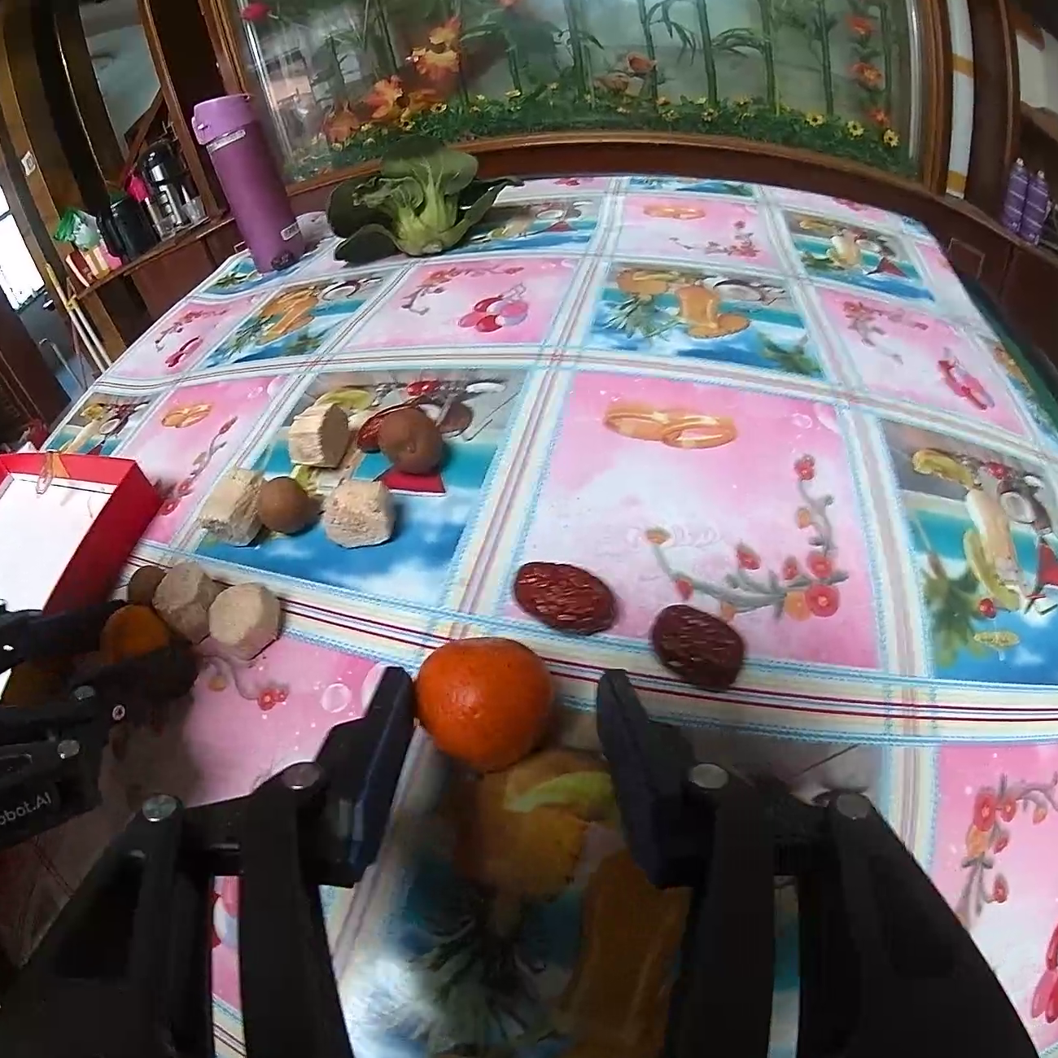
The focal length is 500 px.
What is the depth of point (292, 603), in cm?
16.9
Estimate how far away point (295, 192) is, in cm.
104.2
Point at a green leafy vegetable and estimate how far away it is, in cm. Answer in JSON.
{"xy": [418, 207], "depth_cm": 32.2}
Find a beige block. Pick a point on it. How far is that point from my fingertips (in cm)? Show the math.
Where the fingertips would meet: pixel (509, 688), depth ~ 12.9 cm
Beige block: pixel (355, 516), depth ~ 16.9 cm
Forward = object depth - fingertip depth = 16.9 - 12.9 = 4.0 cm
Right of the fingertips ~ -5.3 cm
Down from the fingertips ~ -4.8 cm
Straight-line distance = sqrt(forward**2 + right**2 + down**2) = sqrt(4.0**2 + (-5.3)**2 + (-4.8)**2) = 8.2 cm
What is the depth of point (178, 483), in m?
0.230
